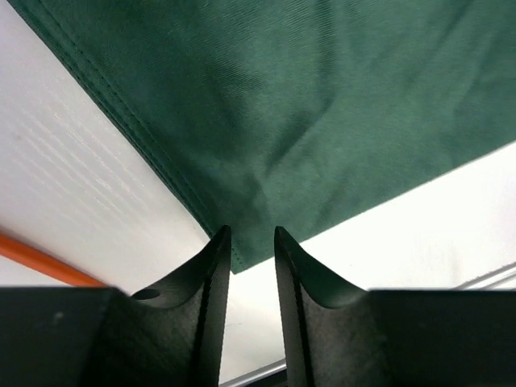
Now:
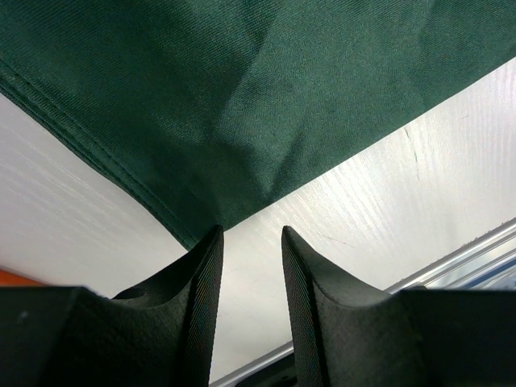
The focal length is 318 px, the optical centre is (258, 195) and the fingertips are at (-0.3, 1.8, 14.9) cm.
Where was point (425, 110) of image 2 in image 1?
[452, 168]
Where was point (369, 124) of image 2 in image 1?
[402, 175]
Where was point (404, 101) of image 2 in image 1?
[435, 159]
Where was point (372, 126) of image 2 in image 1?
[405, 177]
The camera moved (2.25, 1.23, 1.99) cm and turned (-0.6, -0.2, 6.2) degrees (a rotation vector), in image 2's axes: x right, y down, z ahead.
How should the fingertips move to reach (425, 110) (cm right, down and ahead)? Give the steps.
Same point in image 1: (452, 168)
Lens distortion: small
Without the rotation = (452, 168) rotated by (0.6, 0.2, -6.2) degrees = (450, 144)
Shift in y = 144 - 110 = 34 px
Pixels from centre = 144 - 195 = -51 px
Depth = (focal length × move down - pixels from centre × move ahead) / shift = (318 × 1.23 - (-51) × 1.99) / 34 = (391.14 - (-101.49)) / 34 = 492.63 / 34 = 14.5 cm
Right of the camera = (x - centre x) × depth / focal length = (425 - 258) × 14.5 / 318 = 7.6 cm
Down from the camera = (y - centre y) × depth / focal length = (110 - 195) × 14.5 / 318 = -3.9 cm
Offset = (right, down, depth) - fingertips = (7.6, -3.9, 14.5) - (-0.3, 1.8, 14.9) = (7.9, -5.7, -0.4) cm
Between the fingers? no
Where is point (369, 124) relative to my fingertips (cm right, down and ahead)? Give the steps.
Same point in image 1: (402, 175)
Lens distortion: small
Without the rotation = (402, 175) rotated by (0.6, 0.2, -6.2) degrees = (400, 156)
Shift in y = 156 - 124 = 32 px
Pixels from centre = 156 - 195 = -39 px
Depth = (focal length × move down - pixels from centre × move ahead) / shift = (318 × 1.23 - (-39) × 1.99) / 32 = (391.14 - (-77.61)) / 32 = 468.75 / 32 = 14.6 cm
Right of the camera = (x - centre x) × depth / focal length = (369 - 258) × 14.6 / 318 = 5.1 cm
Down from the camera = (y - centre y) × depth / focal length = (124 - 195) × 14.6 / 318 = -3.3 cm
Offset = (right, down, depth) - fingertips = (5.1, -3.3, 14.6) - (-0.3, 1.8, 14.9) = (5.4, -5.1, -0.3) cm
Between the fingers? no
